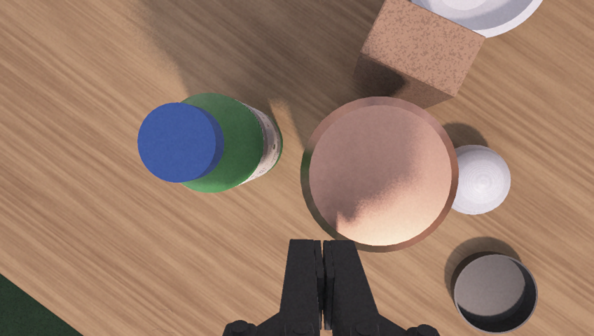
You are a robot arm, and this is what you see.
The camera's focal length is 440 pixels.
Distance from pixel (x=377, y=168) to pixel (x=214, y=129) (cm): 6.8
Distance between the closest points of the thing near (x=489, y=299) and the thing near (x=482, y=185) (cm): 2.9
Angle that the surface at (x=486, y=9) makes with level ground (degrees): 35
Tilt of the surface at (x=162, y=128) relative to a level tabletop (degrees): 0
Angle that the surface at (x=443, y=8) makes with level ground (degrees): 34
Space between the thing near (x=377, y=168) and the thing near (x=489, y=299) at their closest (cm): 6.0
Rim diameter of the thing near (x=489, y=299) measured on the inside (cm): 5.0
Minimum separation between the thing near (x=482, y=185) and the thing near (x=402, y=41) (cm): 3.1
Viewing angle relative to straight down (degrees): 6
